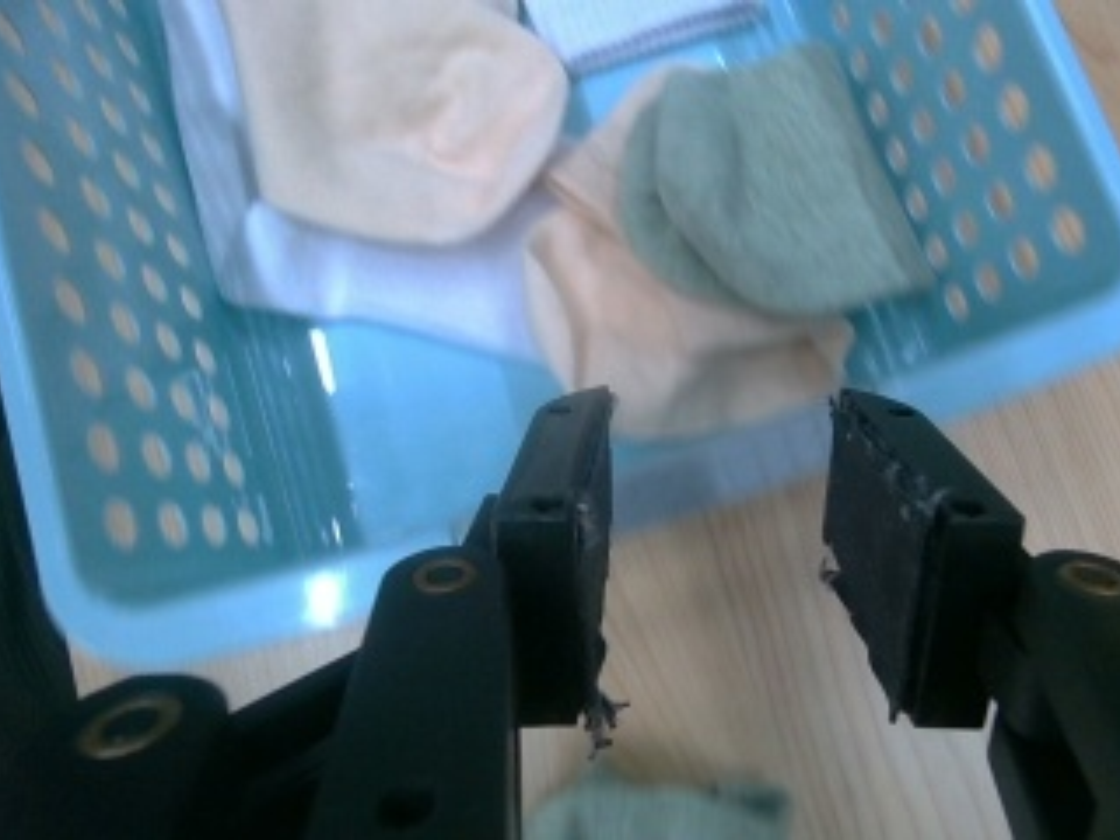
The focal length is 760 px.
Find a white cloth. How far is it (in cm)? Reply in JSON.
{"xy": [617, 40], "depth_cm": 22.7}
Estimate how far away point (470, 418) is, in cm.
21.3
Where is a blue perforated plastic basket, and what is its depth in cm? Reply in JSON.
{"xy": [253, 449], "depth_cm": 20.0}
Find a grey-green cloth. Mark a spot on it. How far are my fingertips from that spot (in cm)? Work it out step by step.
Where the fingertips would meet: at (706, 463), depth ≈ 11.2 cm
Grey-green cloth: at (764, 218), depth ≈ 19.6 cm
Forward = object depth − fingertip depth = 19.6 − 11.2 = 8.4 cm
Right of the fingertips ≈ 2.2 cm
Down from the fingertips ≈ -5.8 cm
Total distance = √(forward² + right² + down²) = √(8.4² + 2.2² + (-5.8)²) = 10.4 cm
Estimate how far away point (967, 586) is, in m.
0.074
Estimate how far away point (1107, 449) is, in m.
0.228
